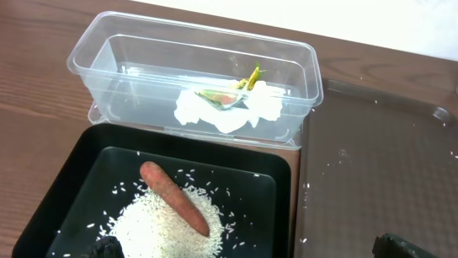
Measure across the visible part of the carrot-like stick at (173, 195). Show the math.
Physical span ≈ 11.9 cm
Edge pixels: (142, 164), (209, 231)
Apparent span = √((209 − 142)² + (231 − 164)²) = 95 px
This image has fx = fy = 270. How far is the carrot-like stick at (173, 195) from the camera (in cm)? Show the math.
Distance from the camera = focal length × physical span / apparent span = 270 × 11.9 / 95 = 33.8 cm
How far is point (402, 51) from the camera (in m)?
0.65
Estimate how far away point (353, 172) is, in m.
0.42
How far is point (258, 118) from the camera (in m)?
0.39
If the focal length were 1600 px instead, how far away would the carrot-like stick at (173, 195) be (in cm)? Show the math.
Distance from the camera = focal length × physical span / apparent span = 1600 × 11.9 / 95 = 200.4 cm
